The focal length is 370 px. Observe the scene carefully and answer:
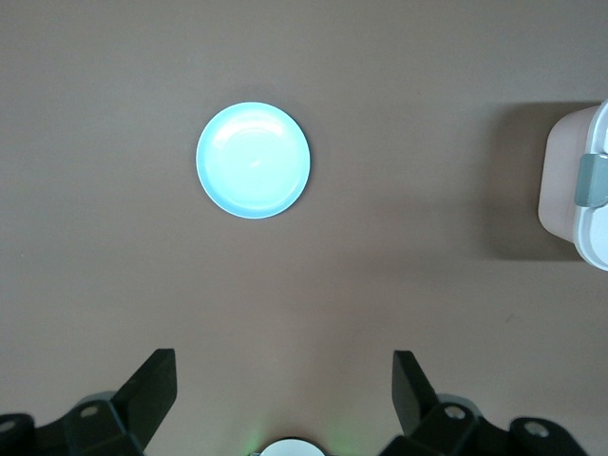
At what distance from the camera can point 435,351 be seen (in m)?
0.670

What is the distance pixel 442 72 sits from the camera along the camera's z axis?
0.571 m

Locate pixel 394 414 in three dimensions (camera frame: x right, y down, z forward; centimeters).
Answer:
(16.8, 35.0, 70.1)

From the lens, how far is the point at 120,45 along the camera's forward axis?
22.92 inches

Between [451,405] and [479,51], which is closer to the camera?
[451,405]

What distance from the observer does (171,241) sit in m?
0.646

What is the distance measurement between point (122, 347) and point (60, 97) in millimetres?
454

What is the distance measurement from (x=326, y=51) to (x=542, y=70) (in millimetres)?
336

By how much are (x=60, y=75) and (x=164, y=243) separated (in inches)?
12.57

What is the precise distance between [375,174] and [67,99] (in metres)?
0.523

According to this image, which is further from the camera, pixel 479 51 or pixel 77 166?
pixel 77 166

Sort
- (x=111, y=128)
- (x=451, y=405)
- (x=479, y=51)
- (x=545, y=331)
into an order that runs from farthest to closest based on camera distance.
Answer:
(x=545, y=331) → (x=111, y=128) → (x=479, y=51) → (x=451, y=405)

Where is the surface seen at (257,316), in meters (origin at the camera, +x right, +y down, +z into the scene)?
(-0.089, 0.154, 0.669)

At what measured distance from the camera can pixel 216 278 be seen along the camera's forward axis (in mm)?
657

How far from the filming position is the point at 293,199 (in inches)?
23.88

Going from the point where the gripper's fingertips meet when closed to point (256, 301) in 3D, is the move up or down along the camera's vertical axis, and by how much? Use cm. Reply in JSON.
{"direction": "down", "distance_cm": 6.3}

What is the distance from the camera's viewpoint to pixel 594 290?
0.634 metres

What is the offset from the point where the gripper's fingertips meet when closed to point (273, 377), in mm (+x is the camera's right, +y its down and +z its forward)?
(-54, 213, 530)

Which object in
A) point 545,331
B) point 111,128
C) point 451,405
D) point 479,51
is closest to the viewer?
point 451,405

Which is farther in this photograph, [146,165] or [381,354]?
[381,354]

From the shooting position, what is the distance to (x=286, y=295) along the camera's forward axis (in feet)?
2.160

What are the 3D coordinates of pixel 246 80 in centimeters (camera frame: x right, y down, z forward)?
(-9.7, -24.2, 58.5)

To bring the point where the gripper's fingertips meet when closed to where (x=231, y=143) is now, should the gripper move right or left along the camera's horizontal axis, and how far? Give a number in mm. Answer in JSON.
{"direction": "left", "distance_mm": 113}

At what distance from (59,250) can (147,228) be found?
0.173 m

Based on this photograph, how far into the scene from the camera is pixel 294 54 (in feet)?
1.884

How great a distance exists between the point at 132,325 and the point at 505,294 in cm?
67.9

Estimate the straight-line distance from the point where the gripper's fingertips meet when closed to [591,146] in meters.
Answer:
0.484
